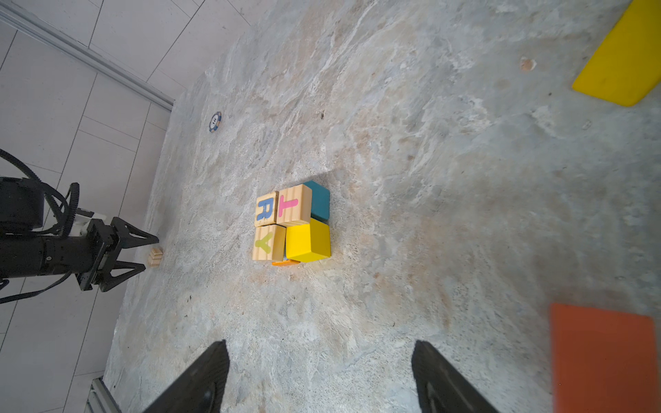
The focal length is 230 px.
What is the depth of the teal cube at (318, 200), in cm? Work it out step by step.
Real span ~ 3.6 cm
Edges: (314, 182), (324, 221)
Span in the image = sqrt((324 - 314)**2 + (221 - 182)**2) = 40 px
Depth = focal length * real span / span in the image = 230 * 3.6 / 40 = 20.7 cm
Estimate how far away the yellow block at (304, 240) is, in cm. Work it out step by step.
Real span ~ 4.1 cm
Edges: (285, 241), (330, 239)
Span in the image = sqrt((330 - 285)**2 + (241 - 239)**2) = 45 px
Depth = focal length * real span / span in the image = 230 * 4.1 / 45 = 21.0 cm
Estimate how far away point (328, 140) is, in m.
0.255
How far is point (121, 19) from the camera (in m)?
0.516
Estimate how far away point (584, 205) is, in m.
0.124
